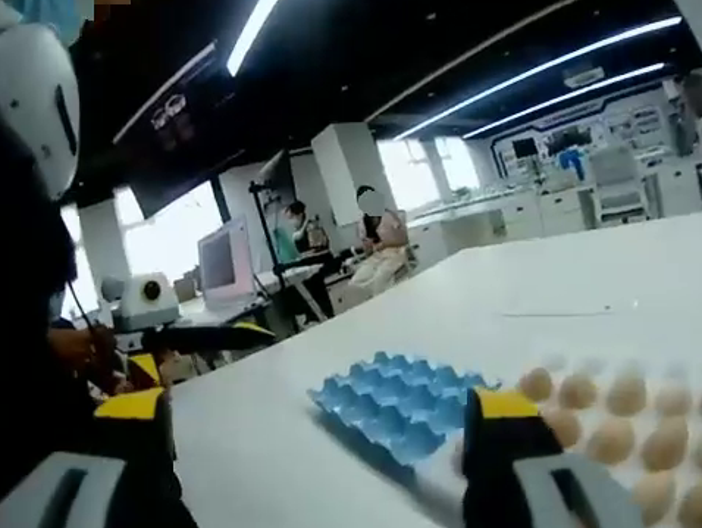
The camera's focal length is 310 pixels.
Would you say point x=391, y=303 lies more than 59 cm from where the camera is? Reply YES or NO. YES.
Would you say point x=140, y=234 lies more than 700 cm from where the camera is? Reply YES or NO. NO.
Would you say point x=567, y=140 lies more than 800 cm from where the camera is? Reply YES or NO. NO.
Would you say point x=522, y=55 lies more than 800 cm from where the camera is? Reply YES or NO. NO.
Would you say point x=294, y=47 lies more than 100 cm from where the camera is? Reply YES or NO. YES.
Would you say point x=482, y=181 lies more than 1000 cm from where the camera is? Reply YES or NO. NO.
